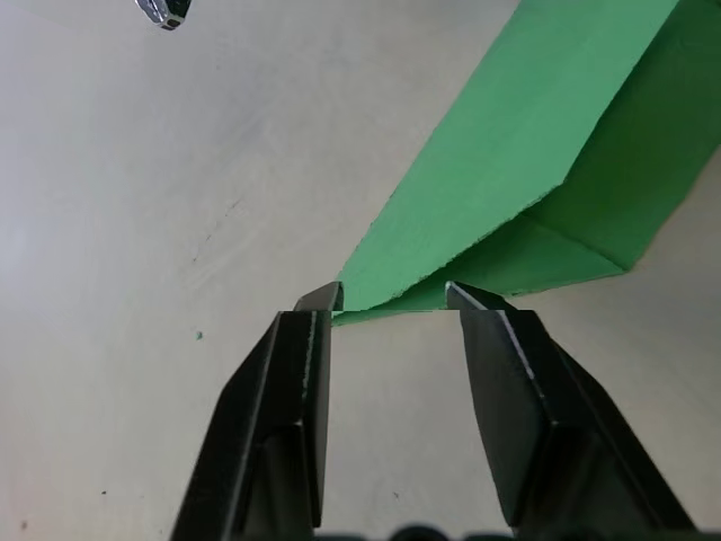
Prompt: From this vantage point, how far off is the spot at (347, 28)? Give it in cm. Answer in JSON.
Response: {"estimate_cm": 18.7}

Prompt: In this photo, does the spot at (390, 142) lie less than 8 centimeters from the point the shot was taken from? Answer in JSON.
Response: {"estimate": false}

Prompt: Say whether the spot at (346, 165) is located less than 30 centimeters from the camera that shot this. Answer in JSON.
Response: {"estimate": true}

Prompt: Which one is more distant from the lens: the spot at (232, 315) or the spot at (530, 472)? Answer in JSON.
Response: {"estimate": "spot at (232, 315)"}

